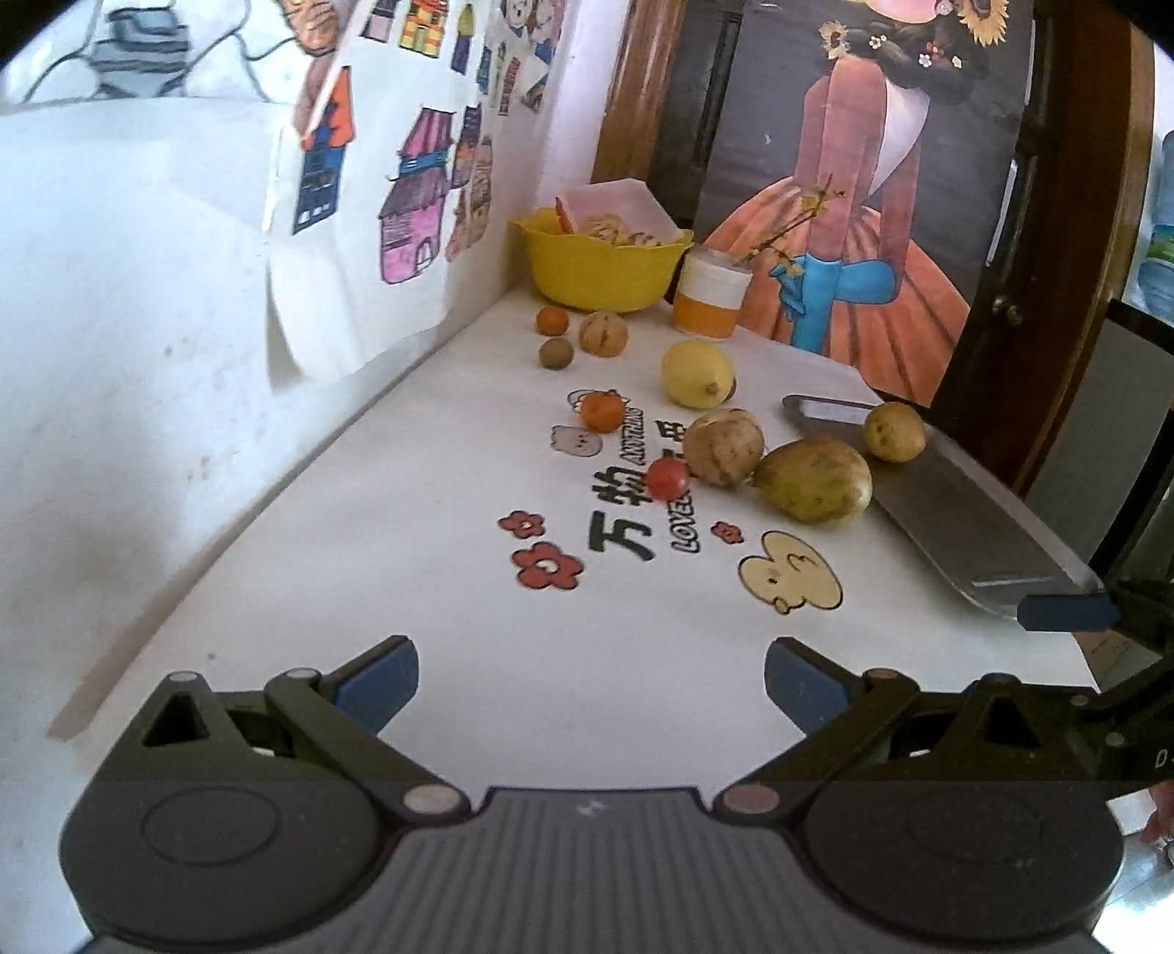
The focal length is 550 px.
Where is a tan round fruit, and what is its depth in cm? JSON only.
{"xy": [723, 445], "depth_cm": 29.7}
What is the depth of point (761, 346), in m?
0.652
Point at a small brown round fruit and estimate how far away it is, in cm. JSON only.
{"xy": [894, 428], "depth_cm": 39.0}
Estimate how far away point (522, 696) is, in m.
0.173
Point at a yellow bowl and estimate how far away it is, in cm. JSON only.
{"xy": [585, 273], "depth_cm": 54.5}
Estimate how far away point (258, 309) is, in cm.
18.2
